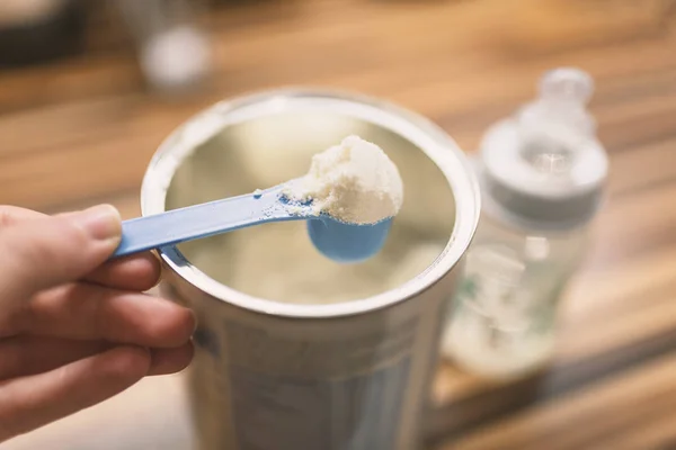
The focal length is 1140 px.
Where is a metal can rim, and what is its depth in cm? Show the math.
Location: (350, 108)
Edge pixels: (144, 179), (479, 199)
Apparent size = sqrt((479 - 144)^2 + (199 - 179)^2) = 336 px
Actual size: about 12.1 cm
Depth = focal length * actual size / apparent size = 1140 * 12.1 / 336 = 41.1 cm
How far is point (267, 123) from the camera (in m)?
0.434
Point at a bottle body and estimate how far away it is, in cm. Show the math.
Location: (510, 298)
Edge pixels: (477, 374), (541, 231)
Apparent size = sqrt((541 - 477)^2 + (374 - 231)^2) = 157 px
Actual size: about 6.9 cm
Depth = focal length * actual size / apparent size = 1140 * 6.9 / 157 = 50.1 cm
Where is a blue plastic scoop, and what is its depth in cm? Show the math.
Location: (246, 216)
Edge pixels: (122, 223), (388, 230)
Apparent size = sqrt((388 - 122)^2 + (230 - 223)^2) = 266 px
Actual size: about 9.0 cm
Depth = focal length * actual size / apparent size = 1140 * 9.0 / 266 = 38.6 cm
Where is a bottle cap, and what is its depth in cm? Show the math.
Location: (546, 158)
Edge pixels: (526, 225), (572, 69)
Apparent size = sqrt((572 - 526)^2 + (225 - 69)^2) = 163 px
Actual size: about 6.6 cm
Depth = focal length * actual size / apparent size = 1140 * 6.6 / 163 = 46.2 cm
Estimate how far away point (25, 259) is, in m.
0.362
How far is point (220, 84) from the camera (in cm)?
65.9
